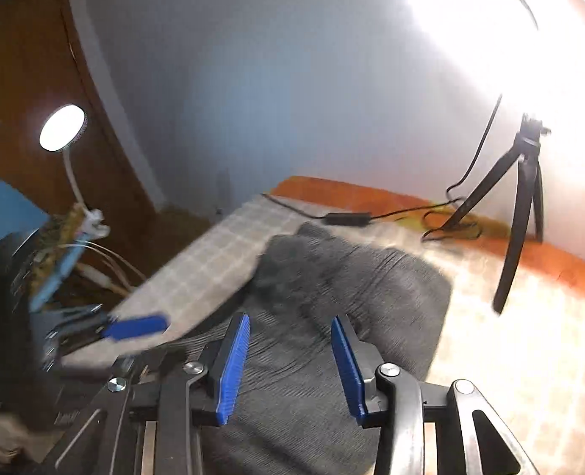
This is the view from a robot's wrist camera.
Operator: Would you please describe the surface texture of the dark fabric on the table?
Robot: The dark fabric looks soft and rumpled, with visible folds and creases.
Operator: depth from camera for the spot at <325, 304>
[centimeters] Roughly is fine. Digits only.
Robot: 23
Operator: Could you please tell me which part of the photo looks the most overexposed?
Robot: The upper right of the photo is the most overexposed, with a bright white glare.
Operator: How distant is the spot at pixel <417, 114> from the spot at <325, 304> (centimeters)? Roughly is fine. Digits only.
Robot: 29
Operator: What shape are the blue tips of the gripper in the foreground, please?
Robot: Long and tapered, narrowing toward the ends
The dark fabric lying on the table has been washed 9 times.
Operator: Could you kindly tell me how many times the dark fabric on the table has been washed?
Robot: The dark fabric on the table has been washed 9 times.
